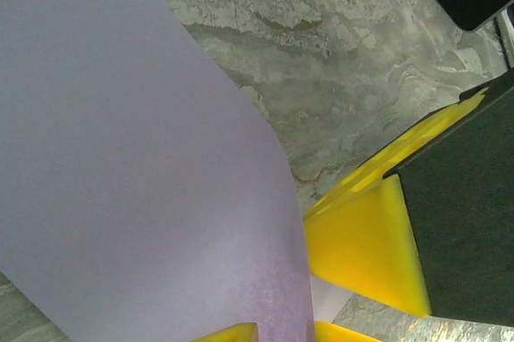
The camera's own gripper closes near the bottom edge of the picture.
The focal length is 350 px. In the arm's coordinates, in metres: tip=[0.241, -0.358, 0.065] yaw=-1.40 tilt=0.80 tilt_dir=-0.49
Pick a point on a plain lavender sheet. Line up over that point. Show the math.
Plain lavender sheet: at (145, 219)
Spot straight below the gripper: (214, 318)
Error right in the image ≈ -0.027 m
Error up in the image ≈ 0.036 m
Image right, in the arm's axes = (cos(yaw), sin(yaw)) = (cos(-1.40), sin(-1.40)) = (0.170, -0.985)
Image up, in the arm's axes = (-sin(yaw), cos(yaw)) = (0.985, 0.170)
Move = error right × image right + error up × image up = -0.027 × (0.170, -0.985) + 0.036 × (0.985, 0.170) = (0.031, 0.033) m
Target = tip + move = (0.241, -0.358) + (0.031, 0.033) = (0.272, -0.325) m
Distance to move = √(0.031² + 0.033²) = 0.045 m
Lined up before moving (within 0.02 m)? 0.045 ≥ 0.02, so no
